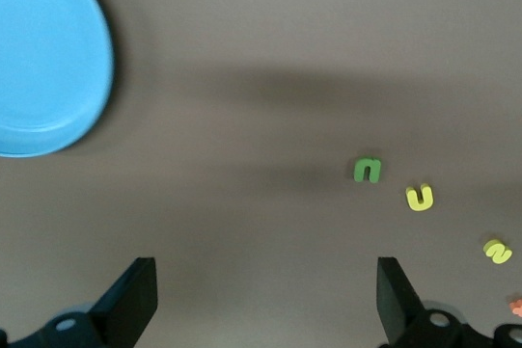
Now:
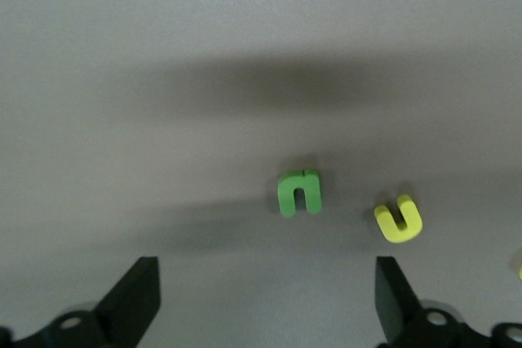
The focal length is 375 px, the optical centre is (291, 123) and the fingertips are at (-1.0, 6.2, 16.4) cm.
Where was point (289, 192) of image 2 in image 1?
[362, 168]
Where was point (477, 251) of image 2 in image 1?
[461, 227]
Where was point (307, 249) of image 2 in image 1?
[362, 203]
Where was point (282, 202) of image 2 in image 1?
[356, 173]
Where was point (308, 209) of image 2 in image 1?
[370, 180]
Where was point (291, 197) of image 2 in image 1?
[362, 171]
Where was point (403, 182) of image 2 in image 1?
[427, 175]
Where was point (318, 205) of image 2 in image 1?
[376, 178]
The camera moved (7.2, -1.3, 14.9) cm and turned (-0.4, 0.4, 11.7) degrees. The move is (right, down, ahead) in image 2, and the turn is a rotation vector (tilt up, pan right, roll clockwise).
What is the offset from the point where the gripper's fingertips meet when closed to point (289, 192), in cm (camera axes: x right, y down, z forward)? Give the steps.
Match in image 1: (362, 168)
Lens distortion: small
Without the rotation = (362, 168) rotated by (0.4, -0.4, -11.7) degrees = (367, 150)
Parallax in x = 367 - 289 = 78 px
Pixels from centre = 367 - 291 = 76 px
Depth = (focal length · move right - pixels from centre · move ahead) / parallax = (375 · 7.2 - 76 · 14.9) / 78 = (2700 - 1132.4) / 78 = 1567.6 / 78 = 20.1 cm
Right of the camera = (x - centre x) · depth / focal length = (289 - 291) · 20.1 / 375 = -0.1 cm
Down from the camera = (y - centre y) · depth / focal length = (192 - 123) · 20.1 / 375 = 3.7 cm
Offset = (right, down, depth) - fingertips = (-0.1, 3.7, 20.1) - (-1.0, 6.2, 16.4) = (0.9, -2.5, 3.7) cm
Between the fingers? no
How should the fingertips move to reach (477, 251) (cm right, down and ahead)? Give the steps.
Match in image 1: (461, 227)
Lens distortion: small
Without the rotation = (461, 227) rotated by (0.4, -0.4, -11.7) degrees = (475, 188)
Parallax in y = 188 - 251 = -63 px
Pixels from centre = 188 - 123 = 65 px
Depth = (focal length · move down - pixels from centre · move ahead) / parallax = (375 · (-1.3) - 65 · 14.9) / (-63) = (-487.5 - 968.5) / (-63) = -1456 / (-63) = 23.1 cm
Right of the camera = (x - centre x) · depth / focal length = (477 - 291) · 23.1 / 375 = 11.5 cm
Down from the camera = (y - centre y) · depth / focal length = (251 - 123) · 23.1 / 375 = 7.9 cm
Offset = (right, down, depth) - fingertips = (11.5, 7.9, 23.1) - (-1.0, 6.2, 16.4) = (12.5, 1.7, 6.7) cm
Between the fingers? no
